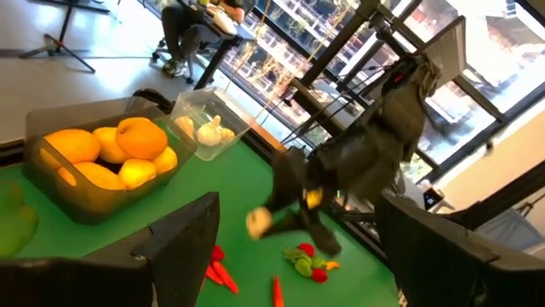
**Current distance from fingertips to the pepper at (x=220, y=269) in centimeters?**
34.2 cm

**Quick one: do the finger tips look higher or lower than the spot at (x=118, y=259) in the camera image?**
higher

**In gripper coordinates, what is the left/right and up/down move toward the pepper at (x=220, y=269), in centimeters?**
left 9.2 cm; down 23.9 cm

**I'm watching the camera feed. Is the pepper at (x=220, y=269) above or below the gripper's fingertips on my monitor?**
below

